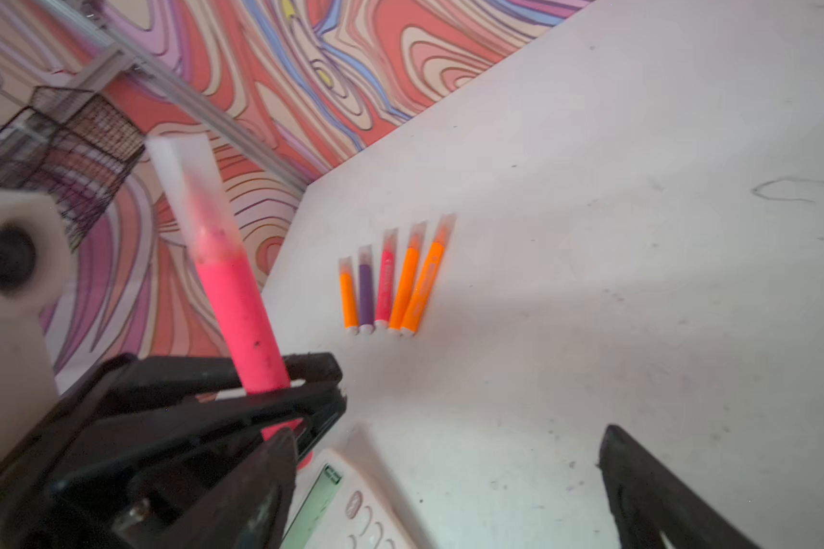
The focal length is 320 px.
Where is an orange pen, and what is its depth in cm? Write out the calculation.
Position in the image: (430, 265)
Endpoints: (406, 335), (449, 215)
Span in pixels = sqrt((449 - 406)^2 + (335 - 215)^2) = 127 px
True span ≈ 14.1 cm
Depth = focal length * true span / span in pixels = 320 * 14.1 / 127 = 35.5 cm
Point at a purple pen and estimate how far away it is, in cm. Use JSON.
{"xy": [367, 295], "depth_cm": 40.0}
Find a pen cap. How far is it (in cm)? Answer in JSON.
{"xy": [181, 155], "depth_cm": 9.7}
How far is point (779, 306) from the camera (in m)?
0.172
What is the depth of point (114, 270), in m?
0.532
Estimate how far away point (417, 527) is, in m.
0.236
